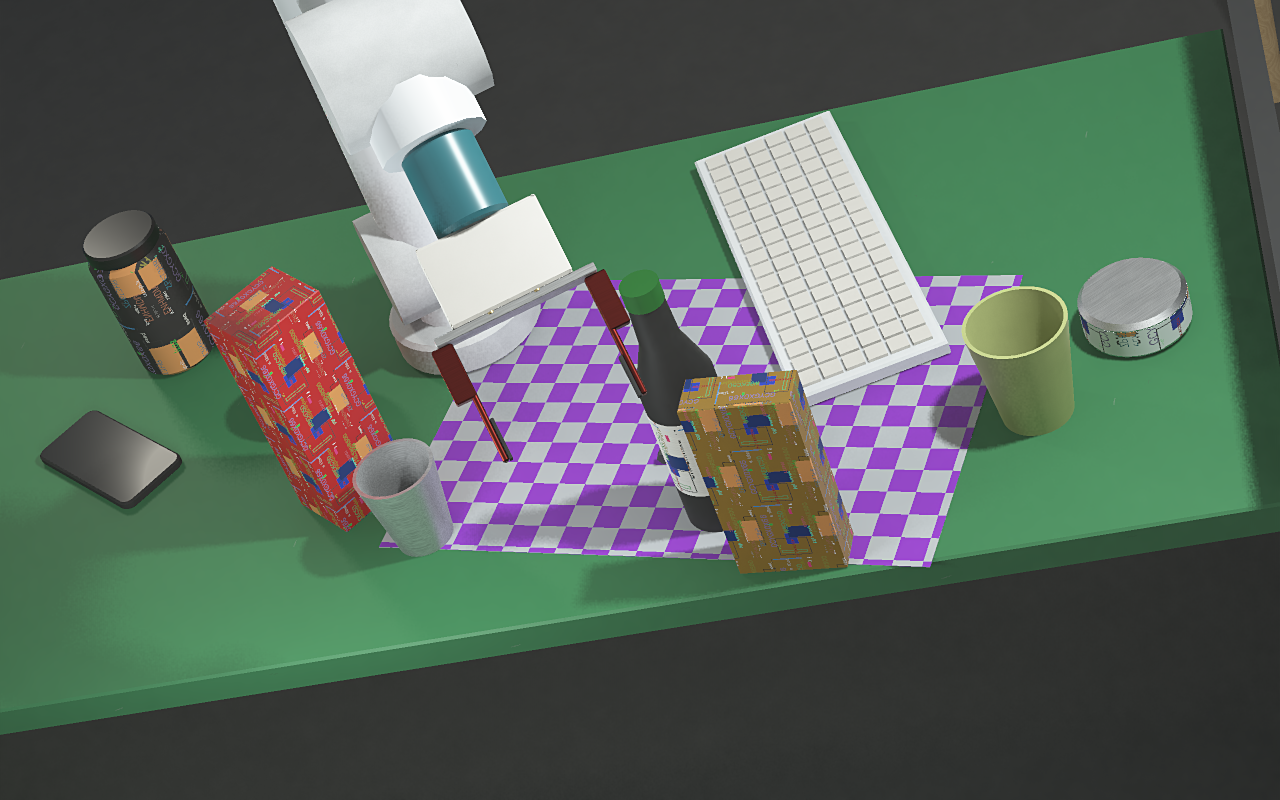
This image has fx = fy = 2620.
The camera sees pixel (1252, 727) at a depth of 8 feet.
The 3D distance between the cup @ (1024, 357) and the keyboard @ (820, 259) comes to 1 foot.
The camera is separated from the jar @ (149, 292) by 8 feet.
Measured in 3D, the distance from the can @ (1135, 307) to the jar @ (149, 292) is 3 feet.
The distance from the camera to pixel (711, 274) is 7 feet.
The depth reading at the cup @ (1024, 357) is 6 feet.
